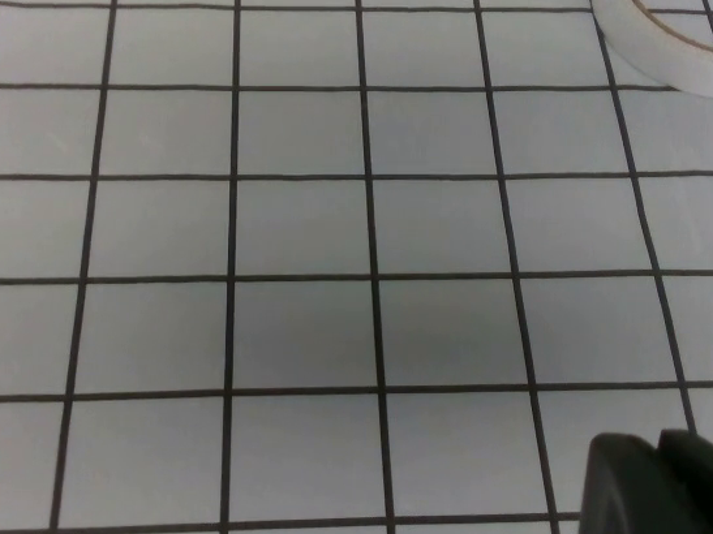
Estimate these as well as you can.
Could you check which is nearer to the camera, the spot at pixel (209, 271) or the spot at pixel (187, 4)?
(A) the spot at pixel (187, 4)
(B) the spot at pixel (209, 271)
(B)
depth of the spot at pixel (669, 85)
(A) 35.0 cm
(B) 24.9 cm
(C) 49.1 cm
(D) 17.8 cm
(A)
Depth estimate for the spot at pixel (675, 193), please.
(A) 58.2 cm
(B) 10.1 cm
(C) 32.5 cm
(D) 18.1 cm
(C)
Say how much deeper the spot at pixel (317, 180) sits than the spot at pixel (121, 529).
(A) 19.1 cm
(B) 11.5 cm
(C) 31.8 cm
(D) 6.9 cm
(D)
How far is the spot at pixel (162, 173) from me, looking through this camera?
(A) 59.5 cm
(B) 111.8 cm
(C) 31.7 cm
(C)
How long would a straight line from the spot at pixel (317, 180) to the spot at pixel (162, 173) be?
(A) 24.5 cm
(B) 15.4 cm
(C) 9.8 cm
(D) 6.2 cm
(D)
